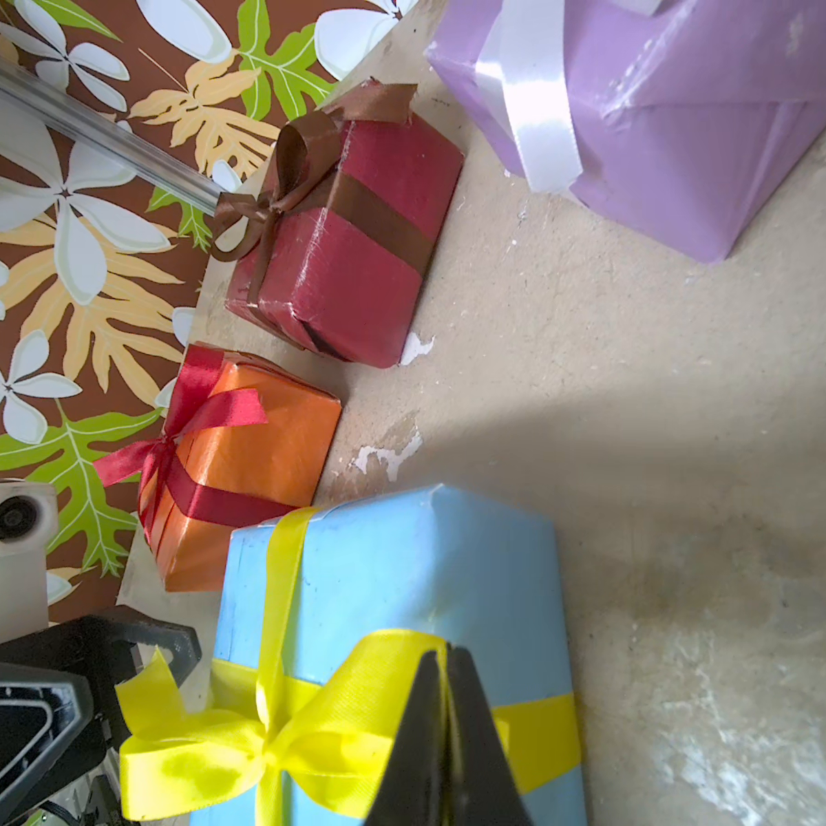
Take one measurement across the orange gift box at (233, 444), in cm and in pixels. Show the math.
Real size ≈ 13.8 cm
Edges: (151, 548), (290, 374)
Apparent size = √((290 − 151)² + (548 − 374)²) = 223 px
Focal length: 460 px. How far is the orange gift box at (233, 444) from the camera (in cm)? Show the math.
Depth = focal length × real size / apparent size = 460 × 13.8 / 223 = 28.5 cm
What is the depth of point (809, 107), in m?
0.139
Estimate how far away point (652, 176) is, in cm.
13.8
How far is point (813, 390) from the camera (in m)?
0.141
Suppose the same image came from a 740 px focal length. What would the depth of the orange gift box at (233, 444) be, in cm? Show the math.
Depth = focal length × real size / apparent size = 740 × 13.8 / 223 = 45.8 cm
